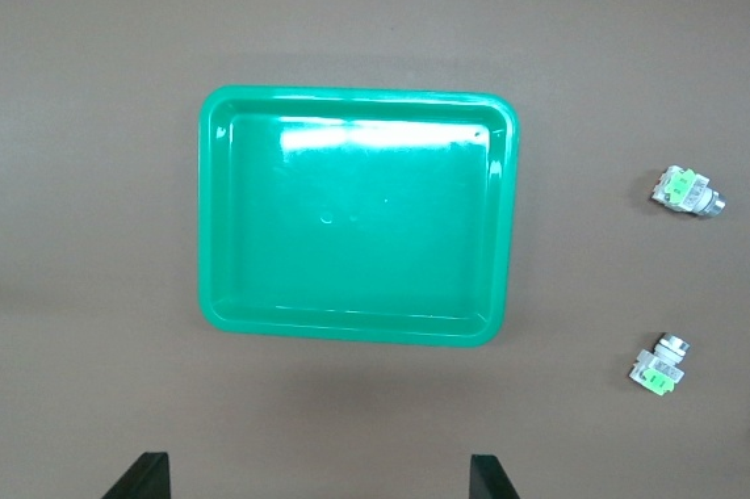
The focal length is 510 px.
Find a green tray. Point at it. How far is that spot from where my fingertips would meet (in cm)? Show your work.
Where the fingertips would meet: pixel (321, 466), depth ≈ 16.4 cm
Green tray: pixel (357, 216), depth ≈ 56.0 cm
Forward = object depth - fingertip depth = 56.0 - 16.4 = 39.6 cm
Right of the fingertips ≈ 1.5 cm
Down from the fingertips ≈ -12.5 cm
Total distance = sqrt(forward^2 + right^2 + down^2) = sqrt(39.6^2 + 1.5^2 + (-12.5)^2) = 41.6 cm
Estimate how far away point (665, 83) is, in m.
0.52
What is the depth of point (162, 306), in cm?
59.2
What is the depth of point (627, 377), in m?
0.57
